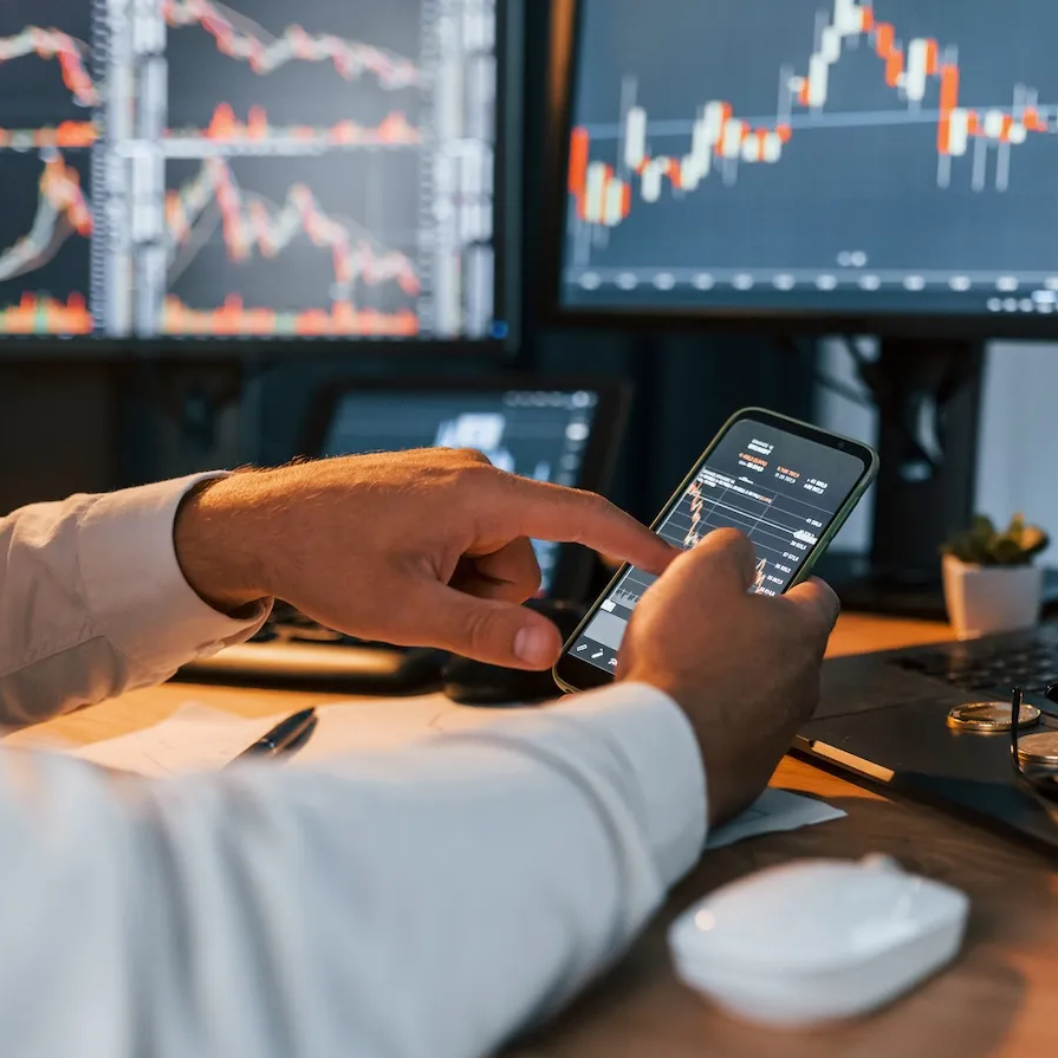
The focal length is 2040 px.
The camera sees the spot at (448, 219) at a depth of 1192 mm.
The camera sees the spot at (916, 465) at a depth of 1203 mm.
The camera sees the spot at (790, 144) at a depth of 1134 mm.
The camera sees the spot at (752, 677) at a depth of 679 mm.
